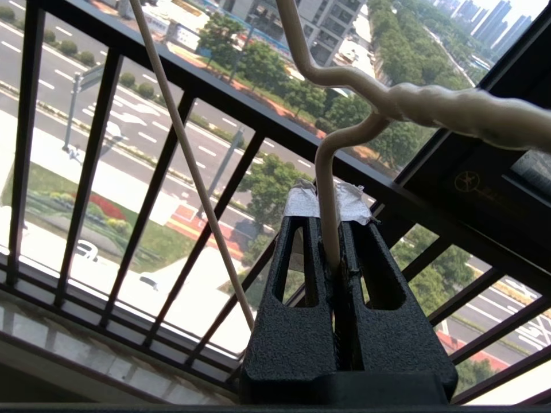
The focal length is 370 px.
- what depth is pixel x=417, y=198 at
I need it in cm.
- Approximately 53.9 cm
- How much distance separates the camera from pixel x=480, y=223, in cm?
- Approximately 55.5 cm
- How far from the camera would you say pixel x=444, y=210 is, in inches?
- Approximately 21.7 in
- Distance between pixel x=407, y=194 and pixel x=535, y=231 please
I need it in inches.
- Approximately 8.5 in
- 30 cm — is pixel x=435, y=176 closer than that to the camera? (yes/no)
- No
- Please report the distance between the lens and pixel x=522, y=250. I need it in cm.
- Approximately 56.4 cm
